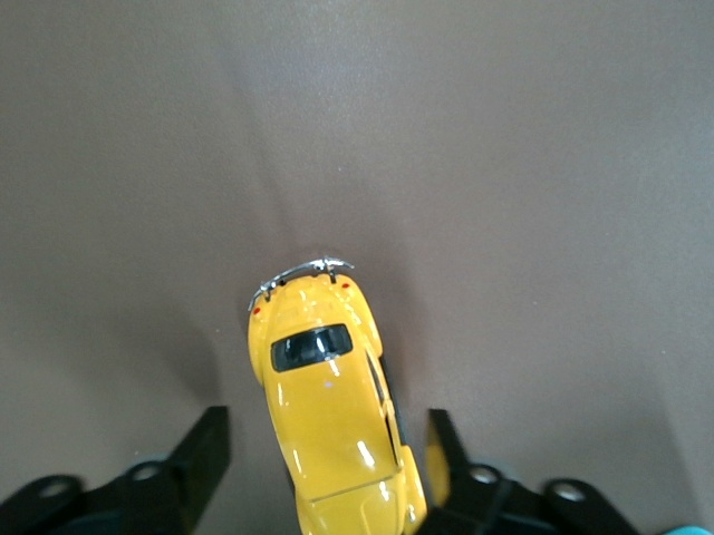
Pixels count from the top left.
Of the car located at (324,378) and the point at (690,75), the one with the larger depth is the point at (690,75).
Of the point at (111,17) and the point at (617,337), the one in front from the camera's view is the point at (111,17).
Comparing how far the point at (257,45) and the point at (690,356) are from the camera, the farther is the point at (690,356).
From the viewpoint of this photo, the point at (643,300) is 17.7 centimetres away.
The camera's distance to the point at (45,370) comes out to 16.1 centimetres.
